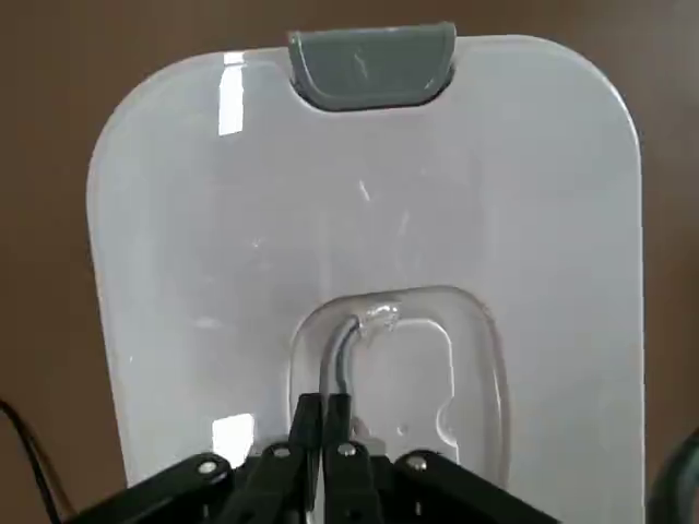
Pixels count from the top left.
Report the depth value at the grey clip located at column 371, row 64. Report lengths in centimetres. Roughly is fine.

Close to 16 centimetres.

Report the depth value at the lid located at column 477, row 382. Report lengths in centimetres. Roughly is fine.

Close to 19 centimetres.

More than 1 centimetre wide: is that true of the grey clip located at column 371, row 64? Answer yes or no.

yes

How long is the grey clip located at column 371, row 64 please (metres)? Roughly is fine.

close to 0.06 metres

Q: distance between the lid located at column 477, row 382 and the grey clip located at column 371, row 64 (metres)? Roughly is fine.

Roughly 0.14 metres in a straight line.

